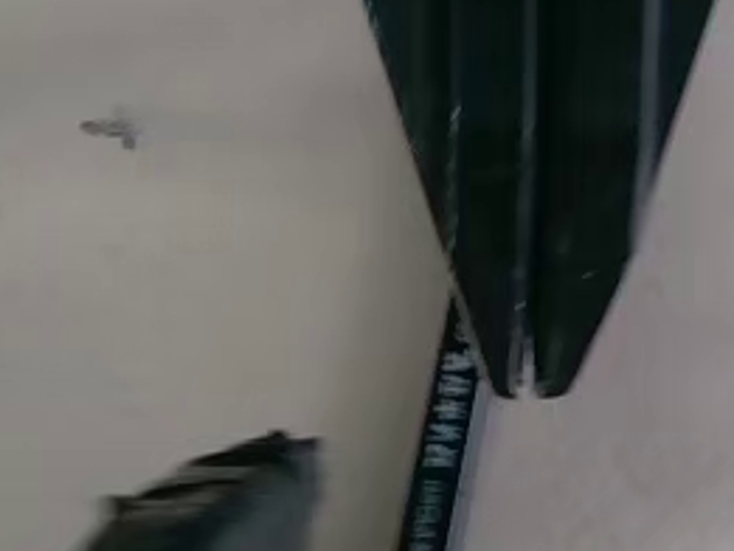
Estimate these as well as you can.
> camera to the spot at pixel (x=111, y=248) distance pls
17.3 cm.
> Identify whichever of the spot at pixel (x=656, y=487) and the spot at pixel (x=591, y=257) lies farther from the camera.
The spot at pixel (x=656, y=487).
> In this photo, does the spot at pixel (x=52, y=99) lie less than 8.7 cm from the point the shot was taken from? Reply YES or NO.
NO.
> Say whether the spot at pixel (x=108, y=245) is located less than 38 cm from the camera that shot this. Reply YES or NO.
YES.
